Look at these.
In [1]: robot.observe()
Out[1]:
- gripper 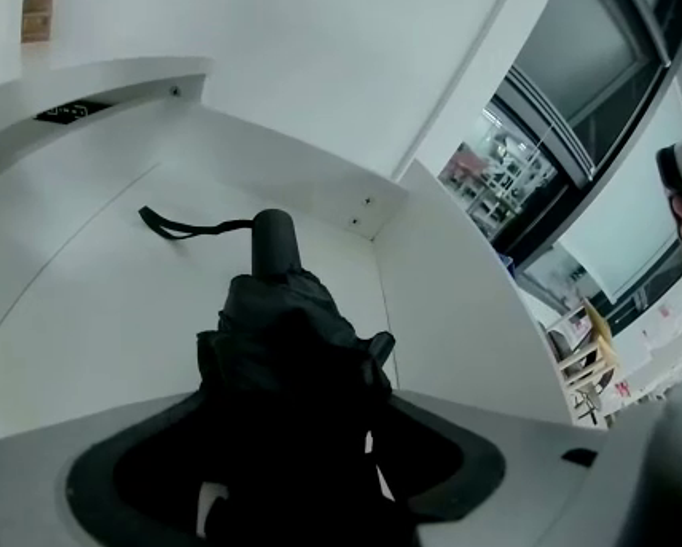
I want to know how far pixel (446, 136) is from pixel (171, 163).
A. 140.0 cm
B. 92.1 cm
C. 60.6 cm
C
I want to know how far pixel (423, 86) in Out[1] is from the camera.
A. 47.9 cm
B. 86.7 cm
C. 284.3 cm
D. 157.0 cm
A
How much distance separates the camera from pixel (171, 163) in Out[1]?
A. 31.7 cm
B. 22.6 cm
B
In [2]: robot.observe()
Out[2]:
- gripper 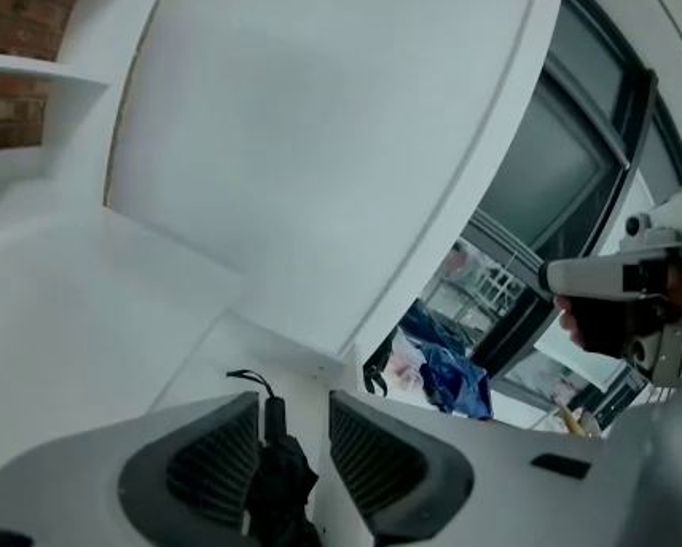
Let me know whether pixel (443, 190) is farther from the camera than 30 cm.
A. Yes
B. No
A
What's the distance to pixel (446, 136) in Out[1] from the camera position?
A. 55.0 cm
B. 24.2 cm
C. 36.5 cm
A
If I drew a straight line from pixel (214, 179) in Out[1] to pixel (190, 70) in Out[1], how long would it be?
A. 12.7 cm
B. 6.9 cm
A
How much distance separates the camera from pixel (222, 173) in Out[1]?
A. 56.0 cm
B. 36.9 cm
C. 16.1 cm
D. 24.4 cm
D
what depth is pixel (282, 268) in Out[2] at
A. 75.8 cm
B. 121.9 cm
A
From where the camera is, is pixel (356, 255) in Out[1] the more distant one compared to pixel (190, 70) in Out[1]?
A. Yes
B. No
A
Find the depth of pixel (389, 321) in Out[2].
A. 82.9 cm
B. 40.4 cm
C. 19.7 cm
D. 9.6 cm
A
